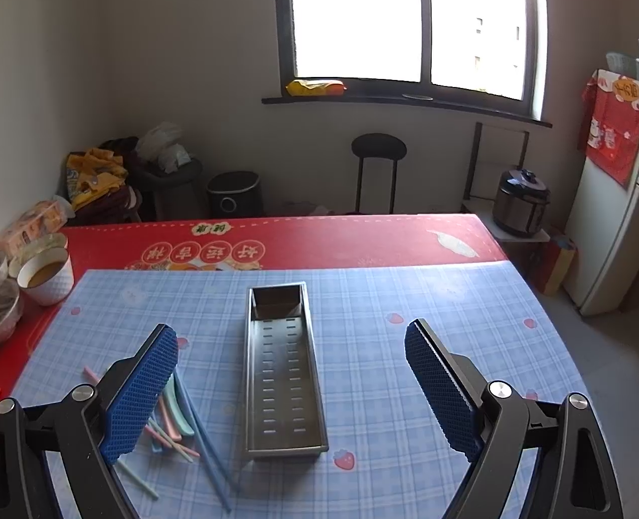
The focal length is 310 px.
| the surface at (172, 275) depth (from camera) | 582 millimeters |
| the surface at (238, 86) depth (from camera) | 1163 millimeters |
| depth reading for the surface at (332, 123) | 1284 millimeters |
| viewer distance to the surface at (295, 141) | 1322 millimeters |
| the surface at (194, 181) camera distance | 1354 millimeters |
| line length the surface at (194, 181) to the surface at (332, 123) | 697 millimeters |
